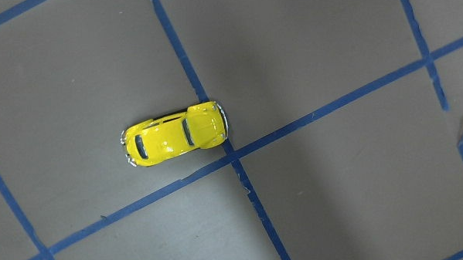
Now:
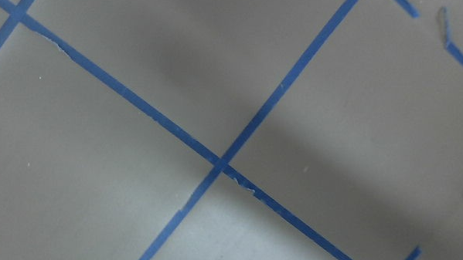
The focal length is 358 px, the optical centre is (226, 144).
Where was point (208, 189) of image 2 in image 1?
[212, 173]
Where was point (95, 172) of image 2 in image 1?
[125, 114]
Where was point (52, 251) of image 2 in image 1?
[55, 165]
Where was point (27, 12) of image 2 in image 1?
out of view
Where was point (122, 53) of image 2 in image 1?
[197, 26]
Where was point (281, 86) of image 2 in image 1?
[313, 114]
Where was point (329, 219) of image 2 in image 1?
[301, 245]
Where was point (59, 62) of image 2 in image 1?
[142, 8]
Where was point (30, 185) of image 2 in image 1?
[64, 100]
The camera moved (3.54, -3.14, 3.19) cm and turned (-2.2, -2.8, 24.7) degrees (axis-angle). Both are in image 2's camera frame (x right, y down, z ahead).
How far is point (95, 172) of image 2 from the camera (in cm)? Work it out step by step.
In image 1: (125, 114)
Lens distortion: small
Corrected for the turn = (125, 114) rotated by (2.2, 2.8, -24.7) degrees = (137, 142)
Shift in x = 137 - 95 = 42 px
Pixels from centre = 137 - 226 = -89 px
Depth = (focal length * move right - pixels from centre * move ahead) / shift = (358 * 3.54 - (-89) * 3.19) / 42 = (1267.32 - (-283.91)) / 42 = 1551.23 / 42 = 36.9 cm
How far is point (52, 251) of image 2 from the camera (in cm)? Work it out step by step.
In image 1: (55, 165)
Lens distortion: small
Corrected for the turn = (55, 165) rotated by (2.2, 2.8, -24.7) degrees = (97, 215)
Shift in x = 97 - 52 = 45 px
Pixels from centre = 97 - 226 = -129 px
Depth = (focal length * move right - pixels from centre * move ahead) / shift = (358 * 3.54 - (-129) * 3.19) / 45 = (1267.32 - (-411.51)) / 45 = 1678.83 / 45 = 37.3 cm
